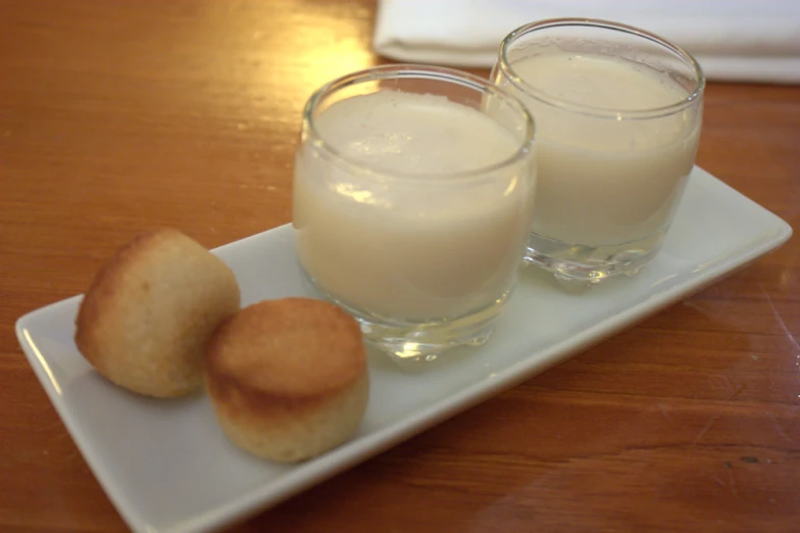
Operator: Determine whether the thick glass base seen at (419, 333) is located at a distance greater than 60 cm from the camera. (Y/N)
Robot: N
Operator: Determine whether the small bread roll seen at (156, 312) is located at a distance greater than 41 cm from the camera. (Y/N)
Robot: N
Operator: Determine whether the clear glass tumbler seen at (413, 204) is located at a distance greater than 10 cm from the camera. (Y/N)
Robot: Y
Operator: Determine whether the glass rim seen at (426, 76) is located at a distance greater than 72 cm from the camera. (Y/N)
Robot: N
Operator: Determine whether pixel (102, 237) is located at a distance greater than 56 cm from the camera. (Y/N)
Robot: N
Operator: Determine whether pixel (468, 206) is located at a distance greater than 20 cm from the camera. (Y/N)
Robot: Y
